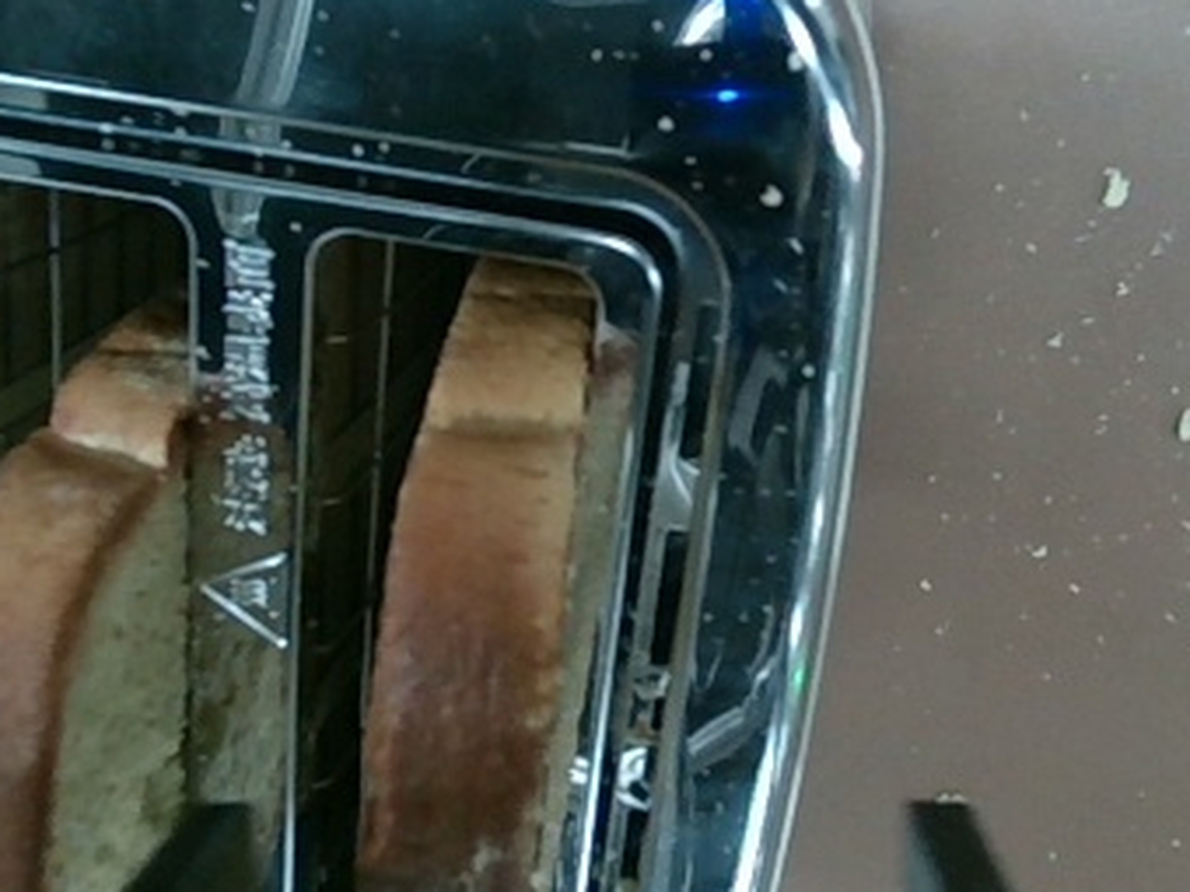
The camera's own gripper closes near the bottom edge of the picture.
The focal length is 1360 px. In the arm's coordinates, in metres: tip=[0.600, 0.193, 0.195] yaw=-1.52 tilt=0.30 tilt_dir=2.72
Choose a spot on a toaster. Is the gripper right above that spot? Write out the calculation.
Toaster: pixel (253, 8)
Where the gripper would land: (589, 821)
Gap right in the image ≈ -0.037 m
Gap up in the image ≈ 0.098 m
Image right, in the arm's axes = (cos(yaw), sin(yaw)) = (cos(-1.52), sin(-1.52)) = (0.051, -0.999)
Image up, in the arm's axes = (-sin(yaw), cos(yaw)) = (0.999, 0.051)
Move = gap right · image right + gap up · image up = -0.037 · (0.051, -0.999) + 0.098 · (0.999, 0.051) = (0.096, 0.042) m
Target = tip + move = (0.600, 0.193) + (0.096, 0.042) = (0.696, 0.235) m
Length of the move = √(0.096² + 0.042²) = 0.105 m
Lined up (within 0.02 m)? 0.105 ≥ 0.02, so no
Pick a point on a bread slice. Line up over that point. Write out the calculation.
Bread slice: pixel (502, 529)
Where the gripper would land: (589, 821)
Gap right in the image ≈ -0.006 m
Gap up in the image ≈ 0.046 m
Image right, in the arm's axes = (cos(yaw), sin(yaw)) = (cos(-1.52), sin(-1.52)) = (0.051, -0.999)
Image up, in the arm's axes = (-sin(yaw), cos(yaw)) = (0.999, 0.051)
Move = gap right · image right + gap up · image up = -0.006 · (0.051, -0.999) + 0.046 · (0.999, 0.051) = (0.046, 0.008) m
Target = tip + move = (0.600, 0.193) + (0.046, 0.008) = (0.646, 0.201) m
Length of the move = √(0.046² + 0.008²) = 0.047 m
Lined up before moving (within 0.02 m)? 0.047 ≥ 0.02, so no
